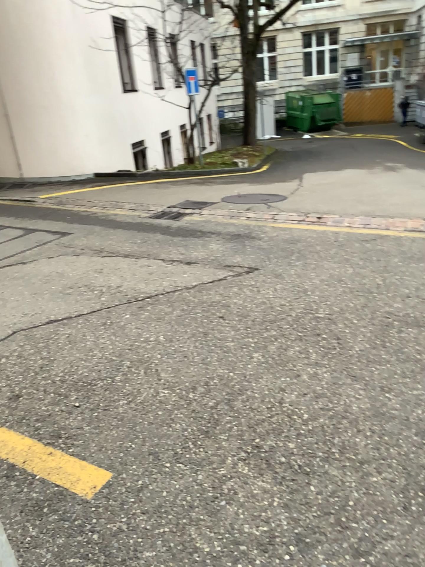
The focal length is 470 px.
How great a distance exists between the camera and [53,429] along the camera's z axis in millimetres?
2277

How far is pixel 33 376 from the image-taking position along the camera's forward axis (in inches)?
107

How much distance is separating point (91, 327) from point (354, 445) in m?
1.94

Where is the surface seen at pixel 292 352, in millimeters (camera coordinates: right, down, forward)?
(487, 451, 2822)

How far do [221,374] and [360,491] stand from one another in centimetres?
101

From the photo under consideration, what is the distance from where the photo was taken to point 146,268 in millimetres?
4340

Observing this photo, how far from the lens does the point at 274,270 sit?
412 centimetres

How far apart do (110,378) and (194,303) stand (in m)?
1.07

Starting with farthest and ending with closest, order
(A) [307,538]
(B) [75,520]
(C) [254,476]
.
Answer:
(C) [254,476]
(B) [75,520]
(A) [307,538]

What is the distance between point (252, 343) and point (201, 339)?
1.10 ft

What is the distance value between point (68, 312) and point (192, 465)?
1893 mm

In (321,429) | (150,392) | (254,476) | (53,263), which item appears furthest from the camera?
(53,263)

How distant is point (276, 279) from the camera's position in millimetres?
3918

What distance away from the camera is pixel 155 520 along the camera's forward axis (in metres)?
1.76

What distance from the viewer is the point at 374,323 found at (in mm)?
3102

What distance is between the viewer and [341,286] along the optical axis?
146 inches

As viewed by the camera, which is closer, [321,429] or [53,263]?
[321,429]

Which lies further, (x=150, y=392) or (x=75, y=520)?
(x=150, y=392)

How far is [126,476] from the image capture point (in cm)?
197

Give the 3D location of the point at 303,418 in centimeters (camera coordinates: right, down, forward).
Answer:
(44, 68, 225)

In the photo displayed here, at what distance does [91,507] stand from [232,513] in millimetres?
554

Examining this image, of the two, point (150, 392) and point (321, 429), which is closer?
point (321, 429)

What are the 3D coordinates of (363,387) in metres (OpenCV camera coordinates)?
(0.79, 0.58, 2.45)
